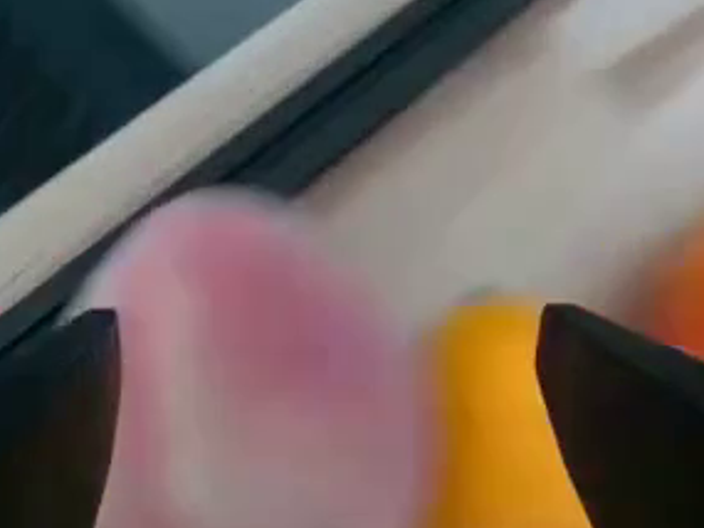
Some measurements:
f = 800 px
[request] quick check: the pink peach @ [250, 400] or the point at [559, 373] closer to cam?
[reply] The point at [559, 373] is closer.
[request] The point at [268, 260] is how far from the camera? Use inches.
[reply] The point at [268, 260] sits about 5.5 inches away.
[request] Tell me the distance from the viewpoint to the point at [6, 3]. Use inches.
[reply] Its depth is about 19.8 inches.
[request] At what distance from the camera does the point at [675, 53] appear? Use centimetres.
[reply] 25.8 centimetres from the camera.
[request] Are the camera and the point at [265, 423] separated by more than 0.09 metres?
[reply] Yes
